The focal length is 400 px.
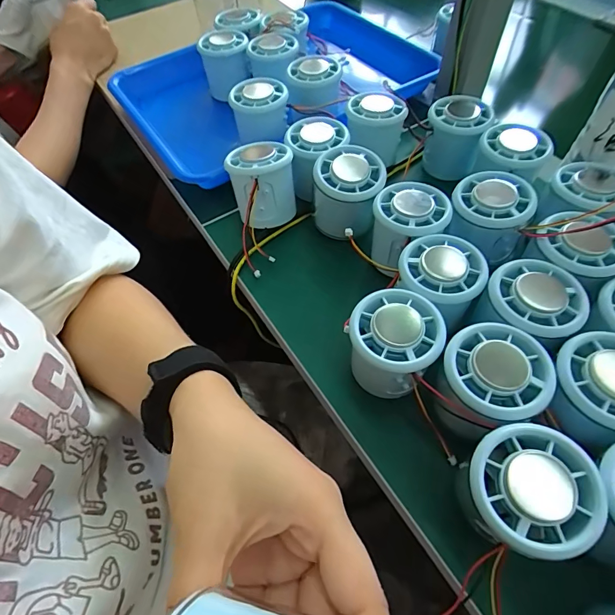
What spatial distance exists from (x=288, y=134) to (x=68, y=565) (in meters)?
0.34

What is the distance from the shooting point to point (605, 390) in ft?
0.70

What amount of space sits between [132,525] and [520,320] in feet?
0.89

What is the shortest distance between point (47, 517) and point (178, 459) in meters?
0.10

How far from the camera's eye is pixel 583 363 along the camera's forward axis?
0.22m

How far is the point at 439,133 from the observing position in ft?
1.19

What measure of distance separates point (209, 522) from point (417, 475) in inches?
5.53

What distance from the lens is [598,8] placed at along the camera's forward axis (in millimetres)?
672

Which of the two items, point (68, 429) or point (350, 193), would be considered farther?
point (350, 193)

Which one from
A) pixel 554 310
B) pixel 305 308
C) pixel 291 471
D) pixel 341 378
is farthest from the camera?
pixel 305 308

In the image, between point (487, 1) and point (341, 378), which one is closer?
point (341, 378)

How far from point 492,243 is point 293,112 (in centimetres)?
23.0

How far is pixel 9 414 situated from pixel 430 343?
0.721 ft

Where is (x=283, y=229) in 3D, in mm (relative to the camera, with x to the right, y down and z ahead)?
(-22, -70, 364)

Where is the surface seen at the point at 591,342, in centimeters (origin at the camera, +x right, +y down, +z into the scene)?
(16.0, 2.0, 22.8)

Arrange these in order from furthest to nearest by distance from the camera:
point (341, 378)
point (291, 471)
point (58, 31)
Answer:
1. point (58, 31)
2. point (341, 378)
3. point (291, 471)

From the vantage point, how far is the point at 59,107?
48.8cm

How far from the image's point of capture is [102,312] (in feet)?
0.94

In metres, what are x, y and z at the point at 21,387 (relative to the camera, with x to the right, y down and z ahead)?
(-0.139, 0.039, 0.197)

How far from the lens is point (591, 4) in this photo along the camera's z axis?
26.12 inches

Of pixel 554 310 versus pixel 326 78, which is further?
pixel 326 78

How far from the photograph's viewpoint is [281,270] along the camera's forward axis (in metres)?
0.34

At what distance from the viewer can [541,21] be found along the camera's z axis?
707 millimetres
